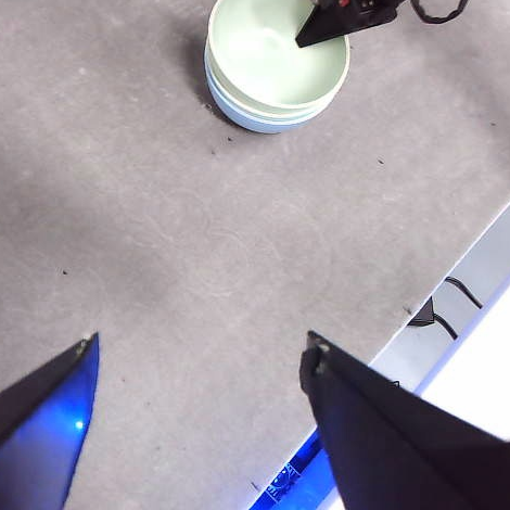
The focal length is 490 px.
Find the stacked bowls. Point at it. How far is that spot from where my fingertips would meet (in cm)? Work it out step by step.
Where the fingertips would meet: at (201, 349), depth ~ 13.3 cm
Stacked bowls: at (266, 64), depth ~ 51.3 cm
Ahead = object depth - fingertip depth = 51.3 - 13.3 = 38.0 cm
Right of the fingertips ~ 6.7 cm
Down from the fingertips ~ -22.0 cm
Straight-line distance = sqrt(ahead**2 + right**2 + down**2) = sqrt(38.0**2 + 6.7**2 + (-22.0)**2) = 44.4 cm
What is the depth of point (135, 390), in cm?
42.6
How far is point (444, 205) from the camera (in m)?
0.529
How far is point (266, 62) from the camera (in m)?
0.513
